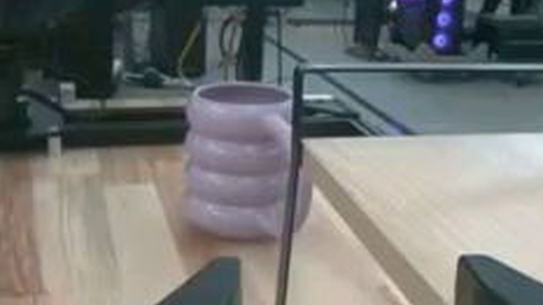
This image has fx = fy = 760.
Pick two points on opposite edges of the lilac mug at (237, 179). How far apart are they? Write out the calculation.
True size ~ 12.4 cm
Edge pixels: (237, 82), (237, 238)
Size in pixels = 238 - 82 = 156 px
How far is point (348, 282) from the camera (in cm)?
52.3
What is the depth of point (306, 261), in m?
0.550
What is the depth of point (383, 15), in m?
5.224
